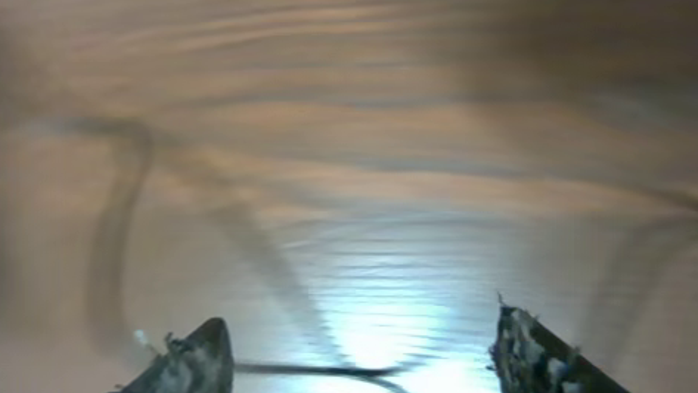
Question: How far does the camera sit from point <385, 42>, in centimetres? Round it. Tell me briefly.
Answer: In camera coordinates, point <385, 42> has a depth of 19 centimetres.

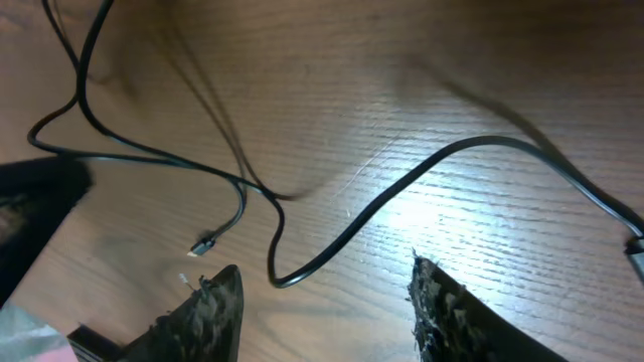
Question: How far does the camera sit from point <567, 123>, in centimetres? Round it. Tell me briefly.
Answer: In camera coordinates, point <567, 123> has a depth of 12 centimetres.

